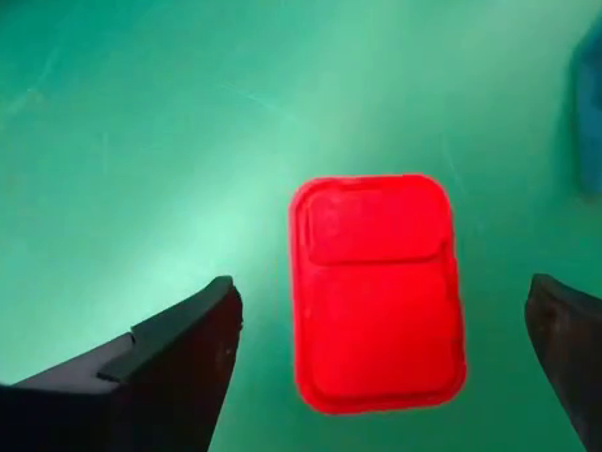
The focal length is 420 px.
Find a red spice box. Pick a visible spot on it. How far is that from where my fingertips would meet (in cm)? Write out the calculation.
Where the fingertips would meet: pixel (383, 298), depth ≈ 11.0 cm
Red spice box: pixel (379, 330), depth ≈ 11.5 cm
Ahead = object depth − fingertip depth = 11.5 − 11.0 = 0.5 cm
Right of the fingertips ≈ 0.0 cm
Down from the fingertips ≈ 1.0 cm
Total distance = √(ahead² + right² + down²) = √(0.5² + 0.0² + 1.0²) = 1.1 cm
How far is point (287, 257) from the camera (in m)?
0.197
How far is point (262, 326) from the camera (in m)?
0.190
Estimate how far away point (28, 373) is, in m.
0.176
